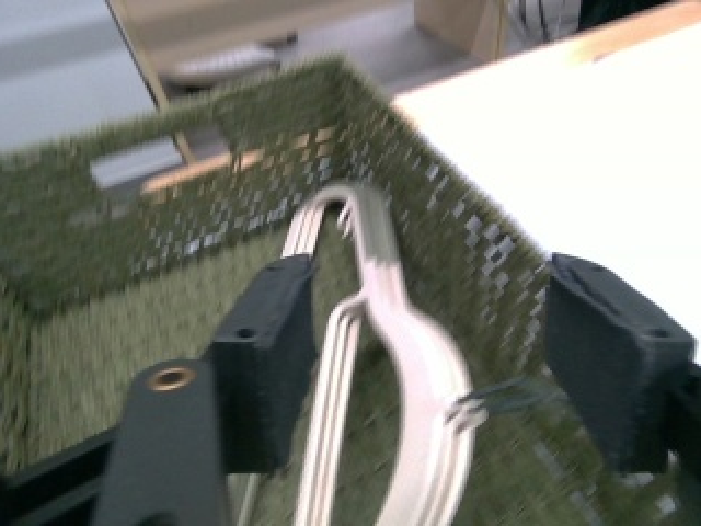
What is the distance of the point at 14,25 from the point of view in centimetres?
108.6

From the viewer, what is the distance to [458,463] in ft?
0.577

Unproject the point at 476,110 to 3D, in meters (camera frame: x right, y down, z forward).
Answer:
(0.127, -0.153, 0.469)

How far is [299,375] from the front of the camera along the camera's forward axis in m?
0.090

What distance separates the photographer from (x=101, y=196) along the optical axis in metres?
0.308

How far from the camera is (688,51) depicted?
49.9 cm

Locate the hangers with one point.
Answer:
(399,362)

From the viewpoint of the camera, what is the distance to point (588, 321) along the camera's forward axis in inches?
3.12

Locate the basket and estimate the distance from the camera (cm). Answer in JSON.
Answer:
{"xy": [49, 220], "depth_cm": 30.5}

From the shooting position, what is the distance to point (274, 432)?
0.076 metres

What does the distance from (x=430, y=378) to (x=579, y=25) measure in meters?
1.634

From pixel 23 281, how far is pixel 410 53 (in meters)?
1.824

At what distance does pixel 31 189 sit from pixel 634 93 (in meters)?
0.515

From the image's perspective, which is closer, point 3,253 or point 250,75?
point 3,253

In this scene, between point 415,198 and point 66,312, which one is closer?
point 415,198

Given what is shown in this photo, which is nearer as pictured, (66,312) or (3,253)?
(3,253)

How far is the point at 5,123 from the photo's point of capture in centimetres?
118.6

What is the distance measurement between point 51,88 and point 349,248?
1174mm

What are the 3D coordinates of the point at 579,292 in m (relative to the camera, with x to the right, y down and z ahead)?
(0.041, 0.005, 0.083)
